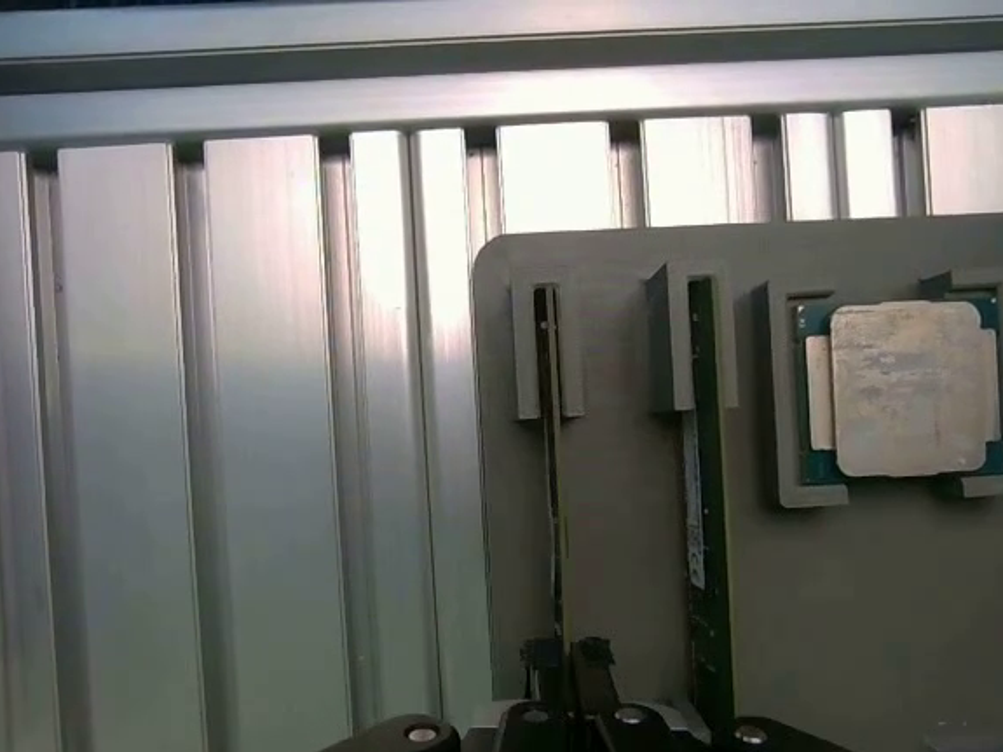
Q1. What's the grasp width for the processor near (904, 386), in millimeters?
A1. 49 millimeters

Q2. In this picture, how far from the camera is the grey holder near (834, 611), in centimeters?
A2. 18 centimeters

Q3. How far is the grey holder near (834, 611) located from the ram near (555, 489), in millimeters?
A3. 83 millimeters

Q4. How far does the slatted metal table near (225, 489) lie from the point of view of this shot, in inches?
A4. 7 inches

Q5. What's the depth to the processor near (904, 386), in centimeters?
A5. 17 centimeters

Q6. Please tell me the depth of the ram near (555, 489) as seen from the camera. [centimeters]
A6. 17 centimeters

